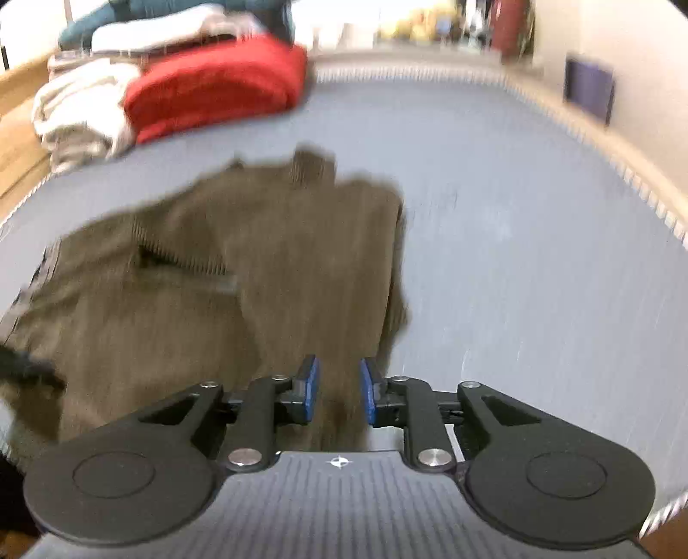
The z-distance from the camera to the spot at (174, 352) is 28 cm.
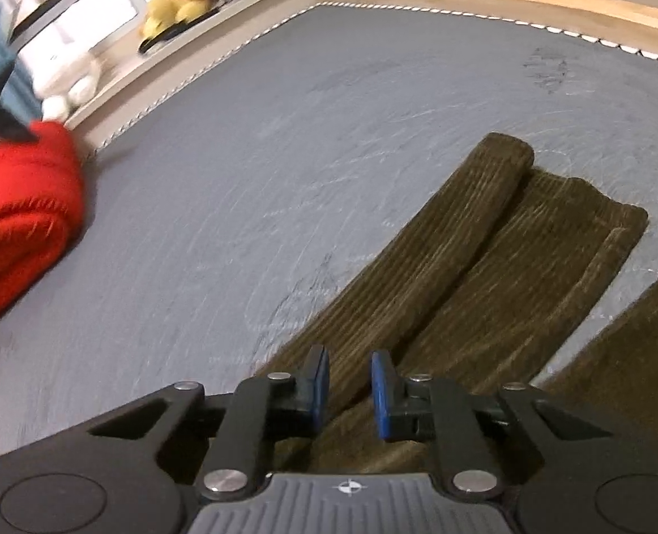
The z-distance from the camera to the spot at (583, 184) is 27 cm.
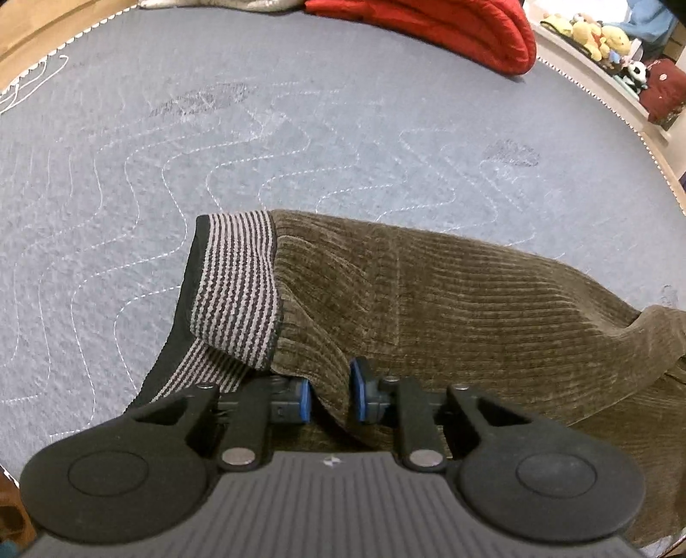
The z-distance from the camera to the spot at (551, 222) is 31 cm.
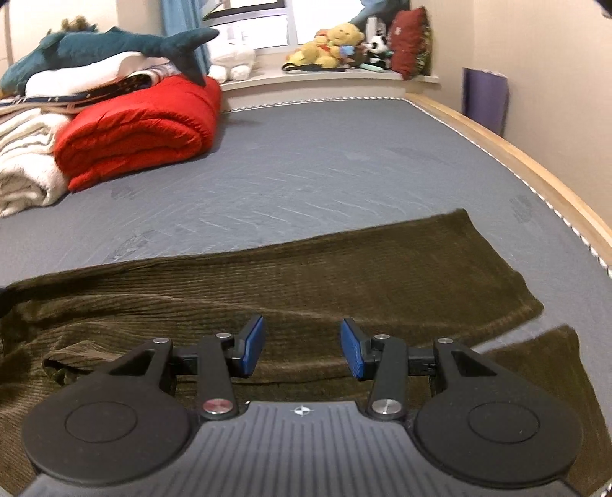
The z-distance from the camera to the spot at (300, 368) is 26 cm.
